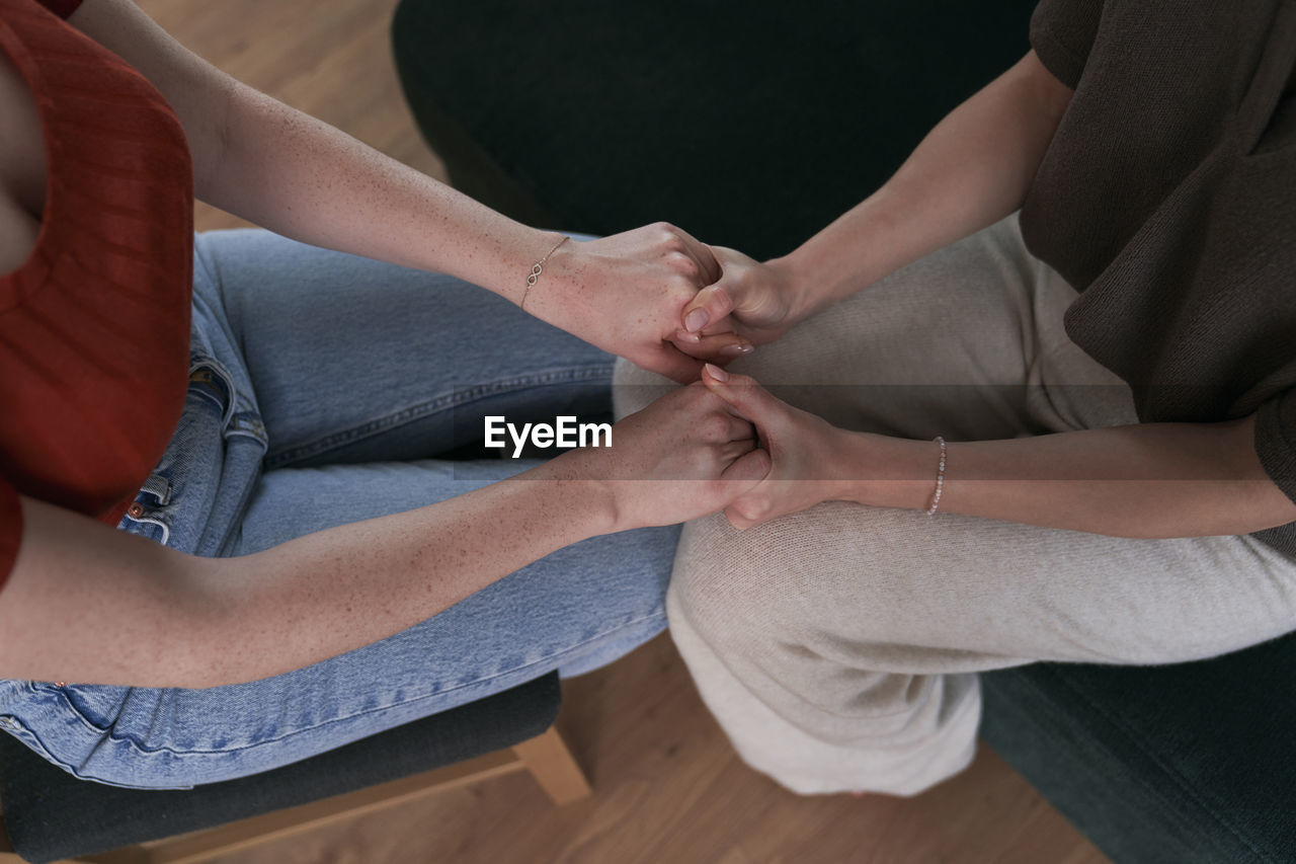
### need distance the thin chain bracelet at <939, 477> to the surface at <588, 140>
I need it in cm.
47.8 cm.

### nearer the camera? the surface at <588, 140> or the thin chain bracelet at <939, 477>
The thin chain bracelet at <939, 477>.

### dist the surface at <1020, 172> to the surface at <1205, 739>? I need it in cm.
40.1 cm.

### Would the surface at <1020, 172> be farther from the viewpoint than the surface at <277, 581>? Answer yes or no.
Yes.

